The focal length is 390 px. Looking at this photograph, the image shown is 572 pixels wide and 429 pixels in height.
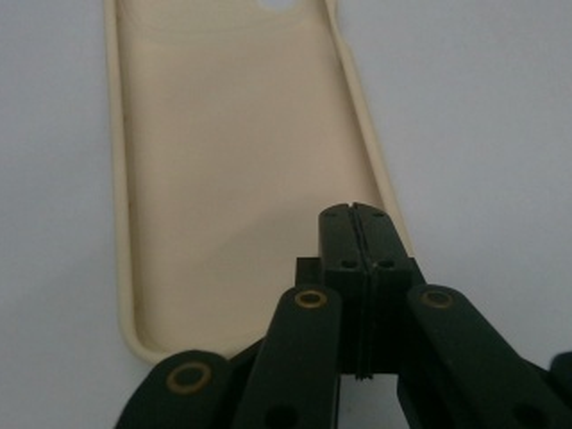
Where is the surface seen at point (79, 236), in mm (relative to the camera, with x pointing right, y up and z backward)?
(-63, -7, -123)

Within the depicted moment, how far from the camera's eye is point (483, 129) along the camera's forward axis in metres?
0.131

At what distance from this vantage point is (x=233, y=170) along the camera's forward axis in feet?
0.423

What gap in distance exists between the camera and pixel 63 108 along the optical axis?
13.8 centimetres

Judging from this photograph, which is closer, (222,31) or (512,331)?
(512,331)

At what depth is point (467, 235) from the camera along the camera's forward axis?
11.9 cm

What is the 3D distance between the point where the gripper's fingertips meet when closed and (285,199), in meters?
0.024

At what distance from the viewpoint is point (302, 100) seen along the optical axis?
137mm

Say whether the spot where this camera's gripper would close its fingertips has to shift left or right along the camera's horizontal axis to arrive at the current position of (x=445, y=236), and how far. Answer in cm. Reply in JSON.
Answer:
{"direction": "right", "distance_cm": 3.3}

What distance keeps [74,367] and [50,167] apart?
0.209 feet

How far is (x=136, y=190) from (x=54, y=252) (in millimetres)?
30

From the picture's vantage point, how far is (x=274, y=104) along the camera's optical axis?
0.448 feet

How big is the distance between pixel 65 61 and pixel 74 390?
11.1cm

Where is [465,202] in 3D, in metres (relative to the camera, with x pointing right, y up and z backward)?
(0.059, 0.004, -0.123)

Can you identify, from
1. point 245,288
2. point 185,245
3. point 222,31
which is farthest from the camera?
point 222,31

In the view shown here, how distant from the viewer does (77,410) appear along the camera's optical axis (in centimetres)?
10.7

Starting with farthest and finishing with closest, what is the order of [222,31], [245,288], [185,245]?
[222,31], [185,245], [245,288]

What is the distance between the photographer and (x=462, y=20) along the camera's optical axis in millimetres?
148

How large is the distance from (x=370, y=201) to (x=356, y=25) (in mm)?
72

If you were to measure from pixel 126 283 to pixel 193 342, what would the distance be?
0.104 feet

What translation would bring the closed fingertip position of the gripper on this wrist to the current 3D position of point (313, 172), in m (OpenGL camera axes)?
(-0.008, 0.021, -0.015)

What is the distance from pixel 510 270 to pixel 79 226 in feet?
0.440

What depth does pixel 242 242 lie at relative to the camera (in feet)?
0.363

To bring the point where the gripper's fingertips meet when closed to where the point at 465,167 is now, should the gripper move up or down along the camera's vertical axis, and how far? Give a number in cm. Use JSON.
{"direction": "up", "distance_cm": 2.3}

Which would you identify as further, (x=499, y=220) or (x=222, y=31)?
(x=222, y=31)

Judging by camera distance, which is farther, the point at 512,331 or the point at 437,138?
the point at 437,138

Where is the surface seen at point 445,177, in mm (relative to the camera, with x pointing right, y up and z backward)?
(53, 12, -126)
